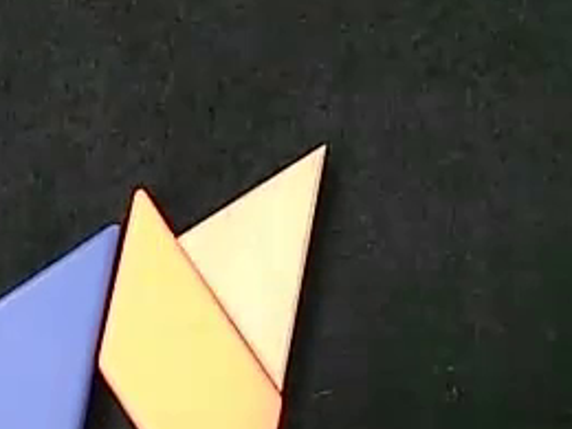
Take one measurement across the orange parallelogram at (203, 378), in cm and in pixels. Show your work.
Real span ≈ 2.5 cm
Edge pixels: (135, 422), (250, 348)
Span in pixels = √((250 - 135)² + (422 - 348)²) = 137 px
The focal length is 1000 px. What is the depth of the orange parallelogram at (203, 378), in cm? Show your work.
Depth = focal length · real span / span in pixels = 1000 · 2.5 / 137 = 18.2 cm
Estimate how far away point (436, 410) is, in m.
0.193
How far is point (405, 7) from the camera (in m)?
0.205
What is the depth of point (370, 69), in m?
0.203
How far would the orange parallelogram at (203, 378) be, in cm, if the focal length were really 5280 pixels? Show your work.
Depth = focal length · real span / span in pixels = 5280 · 2.5 / 137 = 96.4 cm
